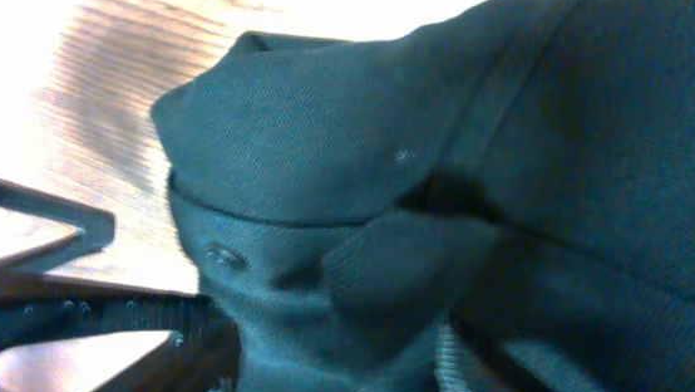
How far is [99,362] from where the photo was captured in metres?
0.275

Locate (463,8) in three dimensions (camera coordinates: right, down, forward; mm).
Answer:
(37, -60, 130)

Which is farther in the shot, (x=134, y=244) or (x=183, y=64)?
(x=134, y=244)

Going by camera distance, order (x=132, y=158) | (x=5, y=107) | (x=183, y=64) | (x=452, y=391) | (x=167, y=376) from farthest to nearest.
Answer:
(x=5, y=107)
(x=132, y=158)
(x=183, y=64)
(x=452, y=391)
(x=167, y=376)

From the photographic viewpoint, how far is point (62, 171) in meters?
0.236

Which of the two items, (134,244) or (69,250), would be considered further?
(134,244)

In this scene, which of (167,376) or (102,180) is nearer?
(167,376)

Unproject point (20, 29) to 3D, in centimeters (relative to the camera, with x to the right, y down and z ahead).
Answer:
(-18.1, -9.2, 21.8)

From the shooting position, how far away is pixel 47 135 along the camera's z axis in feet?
0.765

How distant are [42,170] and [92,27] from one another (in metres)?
0.103

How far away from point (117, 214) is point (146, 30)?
0.103 metres

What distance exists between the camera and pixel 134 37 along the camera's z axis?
18.7cm

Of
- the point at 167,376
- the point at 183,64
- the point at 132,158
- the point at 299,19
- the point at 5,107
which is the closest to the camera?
the point at 167,376

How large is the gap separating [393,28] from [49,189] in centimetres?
23.3

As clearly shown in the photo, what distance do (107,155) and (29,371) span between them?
0.232 m

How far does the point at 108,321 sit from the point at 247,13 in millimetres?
122

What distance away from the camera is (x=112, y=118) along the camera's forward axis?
0.681 ft

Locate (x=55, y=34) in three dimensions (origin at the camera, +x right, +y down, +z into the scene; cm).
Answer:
(-15.4, -8.5, 20.8)

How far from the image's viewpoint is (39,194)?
0.561 ft

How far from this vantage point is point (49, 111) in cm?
22.7

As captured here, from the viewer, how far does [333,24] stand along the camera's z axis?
5.83 inches

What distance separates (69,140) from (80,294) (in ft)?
0.571

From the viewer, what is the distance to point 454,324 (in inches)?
3.51
